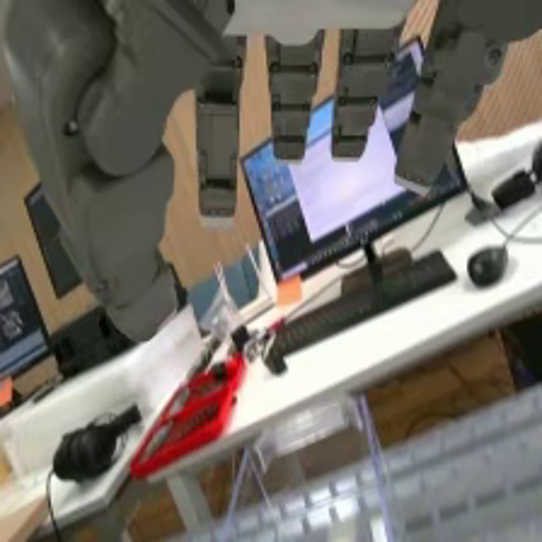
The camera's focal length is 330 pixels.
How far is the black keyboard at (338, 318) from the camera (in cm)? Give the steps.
Real span ≈ 43.2 cm
Endpoints: (265, 357), (447, 261)
Span in the image = √((447 - 265)² + (357 - 261)²) = 206 px
Distance = focal length × real span / span in the image = 330 × 43.2 / 206 = 69.2 cm
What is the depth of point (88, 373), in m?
1.04
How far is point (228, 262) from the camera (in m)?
2.89
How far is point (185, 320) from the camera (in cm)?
121.0
